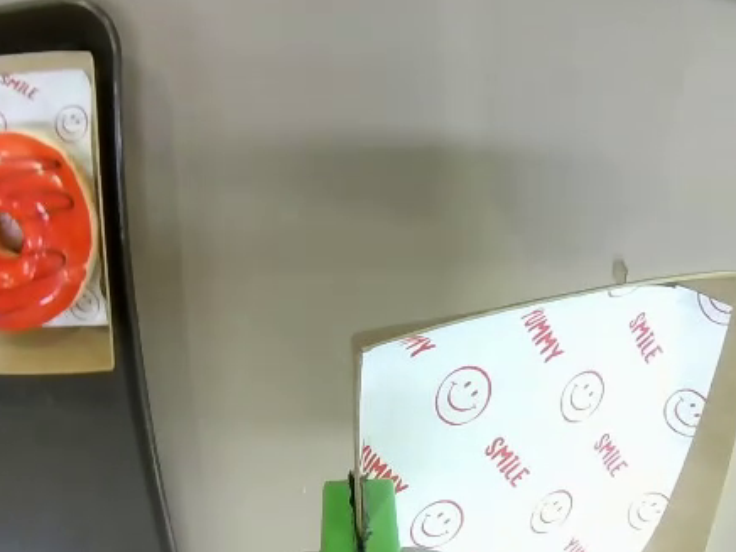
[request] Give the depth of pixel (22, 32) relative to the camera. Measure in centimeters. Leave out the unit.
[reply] 24
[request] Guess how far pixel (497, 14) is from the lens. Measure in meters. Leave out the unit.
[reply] 0.28
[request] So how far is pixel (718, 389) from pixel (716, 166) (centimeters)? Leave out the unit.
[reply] 19
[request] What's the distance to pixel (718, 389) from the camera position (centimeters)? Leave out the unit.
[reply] 18
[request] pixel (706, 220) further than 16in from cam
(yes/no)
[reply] No.
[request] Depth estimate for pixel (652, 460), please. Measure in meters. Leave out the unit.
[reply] 0.18
